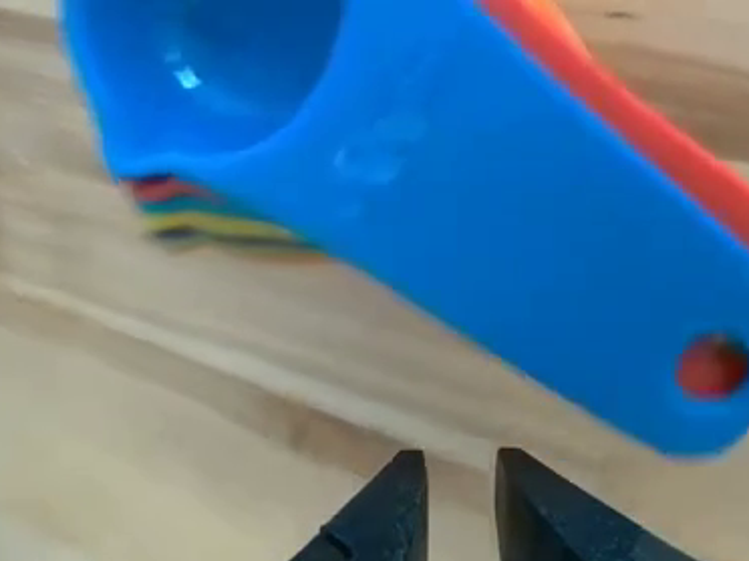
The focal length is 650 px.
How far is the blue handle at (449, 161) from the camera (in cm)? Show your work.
Real size ≈ 3.5 cm
Edges: (387, 284), (511, 42)
Apparent size = √((511 − 387)² + (284 − 42)²) = 272 px
Depth = focal length × real size ÷ apparent size = 650 × 3.5 ÷ 272 = 8.4 cm
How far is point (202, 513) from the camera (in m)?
0.211
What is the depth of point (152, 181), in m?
0.108
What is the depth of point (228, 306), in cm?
19.2
